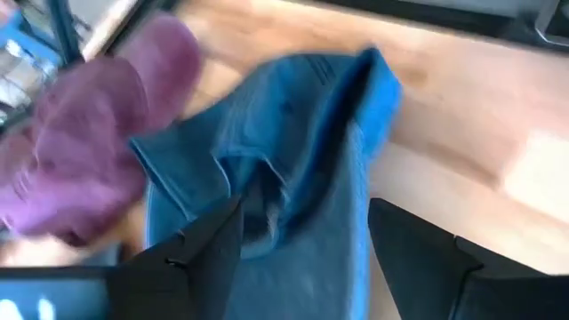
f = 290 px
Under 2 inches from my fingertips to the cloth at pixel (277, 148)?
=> no
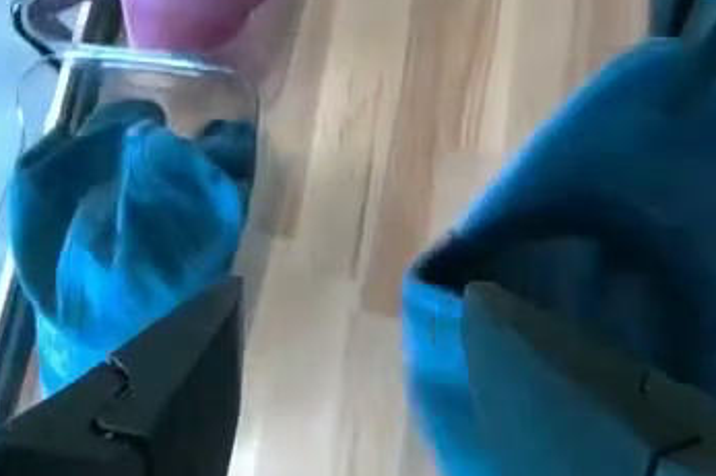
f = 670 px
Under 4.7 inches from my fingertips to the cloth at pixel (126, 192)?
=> no
